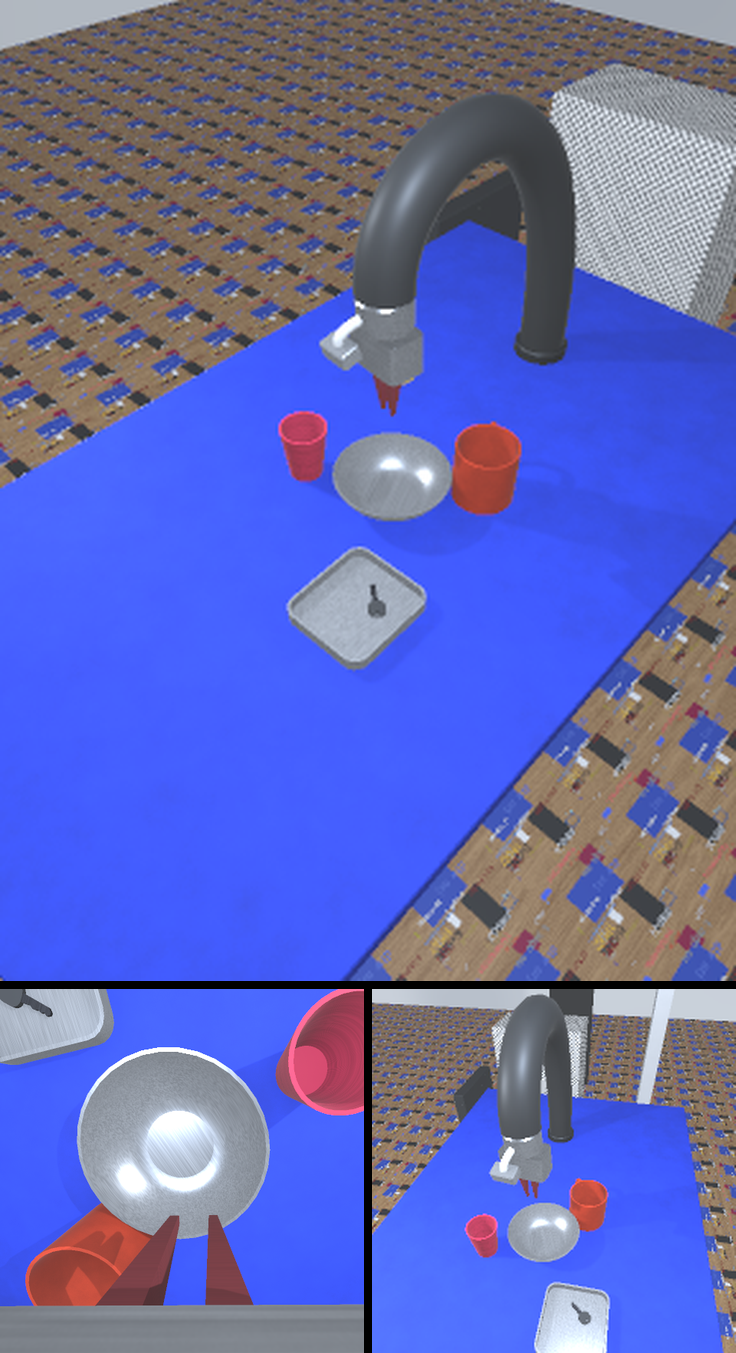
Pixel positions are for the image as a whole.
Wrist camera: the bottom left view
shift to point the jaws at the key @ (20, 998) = left: 6.4 inches, up: 5.8 inches
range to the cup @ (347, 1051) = 7.0 inches
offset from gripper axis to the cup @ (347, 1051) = right: 4.5 inches, up: 3.8 inches
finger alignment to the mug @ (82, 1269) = left: 5.2 inches, down: 4.6 inches
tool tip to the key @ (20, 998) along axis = 5.2 inches
